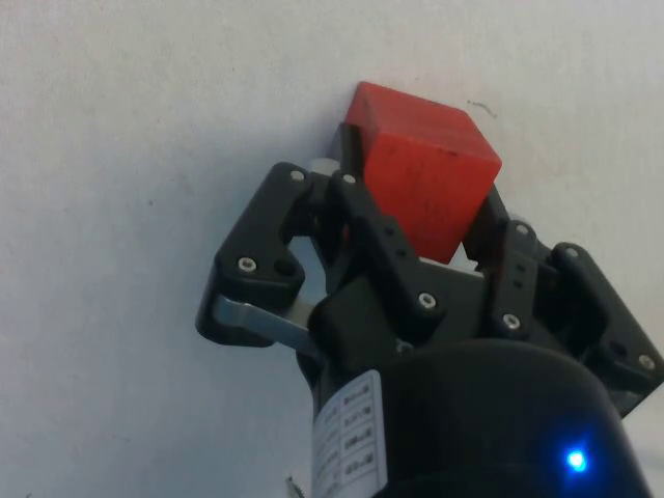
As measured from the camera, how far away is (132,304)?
0.979 feet

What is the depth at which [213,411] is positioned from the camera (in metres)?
0.352

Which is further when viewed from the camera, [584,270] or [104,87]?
[104,87]

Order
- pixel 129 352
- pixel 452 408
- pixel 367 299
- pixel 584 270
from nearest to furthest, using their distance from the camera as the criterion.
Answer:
pixel 452 408 < pixel 367 299 < pixel 584 270 < pixel 129 352

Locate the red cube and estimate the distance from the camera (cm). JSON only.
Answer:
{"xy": [420, 182], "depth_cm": 21.9}

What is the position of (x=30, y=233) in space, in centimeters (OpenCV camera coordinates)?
(-12.7, -1.1, 26.7)

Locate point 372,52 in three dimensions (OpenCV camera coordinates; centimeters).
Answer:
(1.5, -8.1, 24.6)

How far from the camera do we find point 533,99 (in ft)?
0.888

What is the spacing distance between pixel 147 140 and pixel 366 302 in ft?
0.465

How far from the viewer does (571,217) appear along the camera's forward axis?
12.34 inches

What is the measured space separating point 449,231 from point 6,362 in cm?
22.2

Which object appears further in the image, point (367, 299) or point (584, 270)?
point (584, 270)

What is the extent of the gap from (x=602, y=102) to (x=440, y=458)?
0.225 meters

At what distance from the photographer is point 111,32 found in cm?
22.6

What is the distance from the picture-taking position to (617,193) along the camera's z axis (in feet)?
1.015

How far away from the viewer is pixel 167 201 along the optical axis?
26.9cm

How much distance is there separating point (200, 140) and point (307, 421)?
0.618 ft

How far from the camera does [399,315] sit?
0.476 feet
